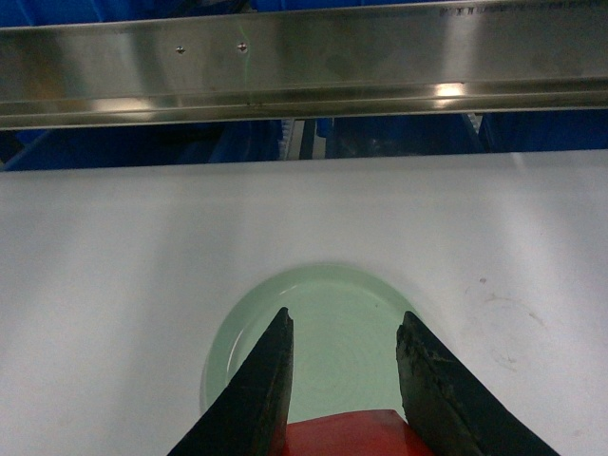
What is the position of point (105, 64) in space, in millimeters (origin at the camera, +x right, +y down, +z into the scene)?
(-188, -163, 353)

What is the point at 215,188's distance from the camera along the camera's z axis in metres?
0.456

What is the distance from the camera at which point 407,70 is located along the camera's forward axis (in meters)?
0.341

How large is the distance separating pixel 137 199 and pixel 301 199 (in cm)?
19.9

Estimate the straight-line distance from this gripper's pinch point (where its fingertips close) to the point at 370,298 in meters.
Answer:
0.251

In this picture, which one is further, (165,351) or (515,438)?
(165,351)

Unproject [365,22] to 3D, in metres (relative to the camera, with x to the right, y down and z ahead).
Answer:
(0.047, -0.178, 0.311)

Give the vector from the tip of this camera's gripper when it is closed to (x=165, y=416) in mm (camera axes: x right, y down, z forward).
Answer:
(-122, 119, 200)

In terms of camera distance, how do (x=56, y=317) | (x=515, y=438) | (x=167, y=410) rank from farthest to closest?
1. (x=56, y=317)
2. (x=167, y=410)
3. (x=515, y=438)

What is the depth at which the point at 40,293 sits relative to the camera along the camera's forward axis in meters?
0.385

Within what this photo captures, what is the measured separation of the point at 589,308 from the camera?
33.0cm

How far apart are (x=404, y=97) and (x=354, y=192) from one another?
0.115 meters

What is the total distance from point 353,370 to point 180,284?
0.613ft

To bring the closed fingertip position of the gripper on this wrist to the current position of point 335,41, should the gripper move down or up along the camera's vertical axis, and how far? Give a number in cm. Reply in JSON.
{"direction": "up", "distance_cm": 19.2}

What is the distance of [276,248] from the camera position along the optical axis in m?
0.393

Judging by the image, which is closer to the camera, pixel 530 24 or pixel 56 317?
pixel 530 24

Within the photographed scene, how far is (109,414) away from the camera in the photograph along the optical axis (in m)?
0.307

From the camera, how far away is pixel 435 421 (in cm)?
7.5

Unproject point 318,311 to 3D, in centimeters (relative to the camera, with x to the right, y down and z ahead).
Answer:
(1.0, 6.6, 34.3)

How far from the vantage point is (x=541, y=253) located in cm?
36.8

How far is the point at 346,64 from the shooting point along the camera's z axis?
1.110ft

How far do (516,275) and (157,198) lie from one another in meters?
0.397

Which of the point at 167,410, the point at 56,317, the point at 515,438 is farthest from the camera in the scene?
the point at 56,317

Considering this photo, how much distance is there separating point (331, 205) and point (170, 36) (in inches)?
8.77

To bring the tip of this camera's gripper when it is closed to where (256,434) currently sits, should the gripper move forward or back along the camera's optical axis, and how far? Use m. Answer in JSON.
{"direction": "back", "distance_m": 0.039}

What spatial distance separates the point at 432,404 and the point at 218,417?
0.138 ft
